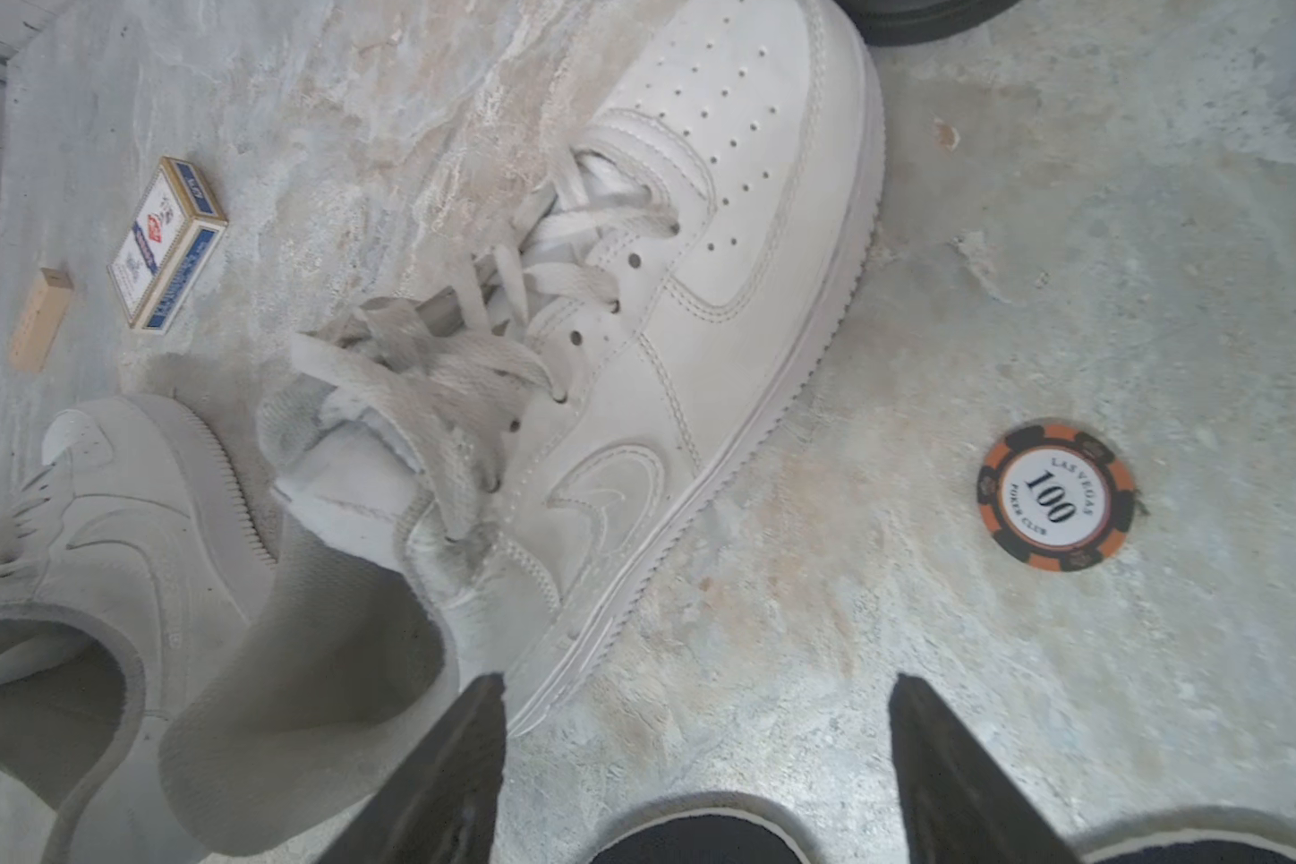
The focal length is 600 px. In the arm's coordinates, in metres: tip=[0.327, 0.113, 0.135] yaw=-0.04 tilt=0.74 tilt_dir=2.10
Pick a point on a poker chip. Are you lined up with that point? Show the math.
Poker chip: pixel (1055, 498)
Going straight down, the gripper lands at: (856, 571)
Offset right in the picture ≈ 0.059 m
Offset up in the picture ≈ 0.024 m
Picture right, in the arm's axes = (cos(yaw), sin(yaw)) = (cos(-0.04), sin(-0.04)) = (0.999, -0.040)
Picture up, in the arm's axes = (-sin(yaw), cos(yaw)) = (0.040, 0.999)
Move = offset right · picture right + offset up · picture up = 0.059 · (0.999, -0.040) + 0.024 · (0.040, 0.999) = (0.060, 0.022) m
New position = tip + move = (0.327, 0.113) + (0.060, 0.022) = (0.387, 0.135) m
Length of the move = √(0.060² + 0.022²) = 0.064 m
Lined up (within 0.02 m)? 0.064 ≥ 0.02, so no
